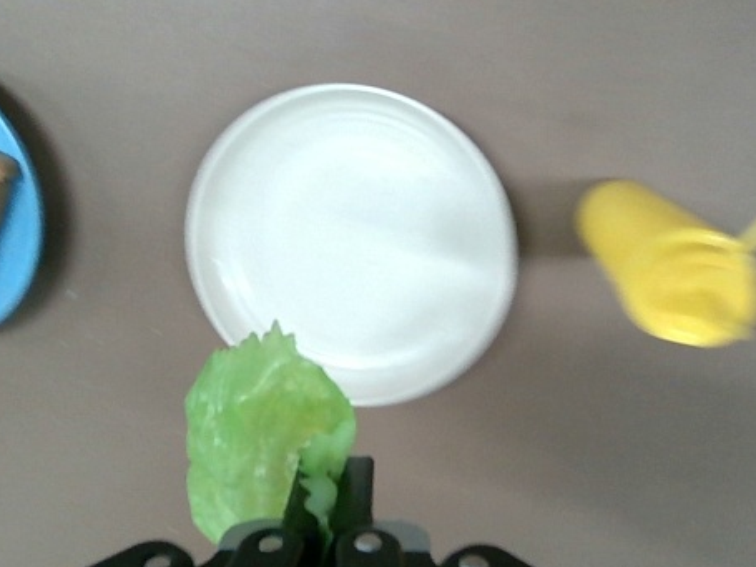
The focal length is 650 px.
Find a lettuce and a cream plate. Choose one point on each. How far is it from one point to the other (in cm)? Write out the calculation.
Lettuce: pixel (260, 424), depth: about 16.5 cm
Cream plate: pixel (353, 243), depth: about 40.4 cm
Difference in the image plane: about 5.5 cm
Depth difference = 40.4 - 16.5 = 23.9 cm
Straight-line distance = sqrt(difference in the image plane^2 + depth difference^2) = sqrt(5.5^2 + 23.9^2) = 24.5 cm
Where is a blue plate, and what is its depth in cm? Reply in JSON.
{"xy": [10, 261], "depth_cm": 43.1}
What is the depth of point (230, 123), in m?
0.402
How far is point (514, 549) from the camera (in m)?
0.451
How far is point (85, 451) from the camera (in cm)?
48.7
